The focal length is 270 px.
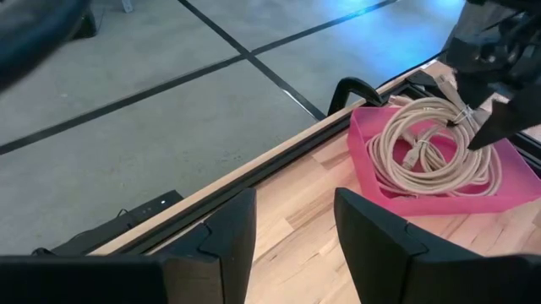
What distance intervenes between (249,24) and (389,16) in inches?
57.79

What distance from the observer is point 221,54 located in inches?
87.35

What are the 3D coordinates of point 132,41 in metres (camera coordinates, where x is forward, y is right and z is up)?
(2.275, -1.173, 0.949)

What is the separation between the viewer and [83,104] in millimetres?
1792

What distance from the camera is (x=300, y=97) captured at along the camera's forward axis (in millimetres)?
1944

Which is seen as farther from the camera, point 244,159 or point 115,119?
point 115,119

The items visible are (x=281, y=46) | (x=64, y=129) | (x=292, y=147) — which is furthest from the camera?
(x=281, y=46)

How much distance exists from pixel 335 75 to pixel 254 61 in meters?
0.651

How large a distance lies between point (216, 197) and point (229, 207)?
0.342 metres

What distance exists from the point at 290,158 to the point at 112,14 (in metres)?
2.889

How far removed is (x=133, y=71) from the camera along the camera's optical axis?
202.7 cm

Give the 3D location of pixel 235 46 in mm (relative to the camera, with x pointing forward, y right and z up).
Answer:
(2314, -312, 924)

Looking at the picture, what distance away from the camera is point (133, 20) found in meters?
2.493

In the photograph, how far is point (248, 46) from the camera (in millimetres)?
2324

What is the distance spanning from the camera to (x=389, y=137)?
0.461 m

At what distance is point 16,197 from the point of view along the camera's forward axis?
1355mm

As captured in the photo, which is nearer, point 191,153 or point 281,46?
point 191,153
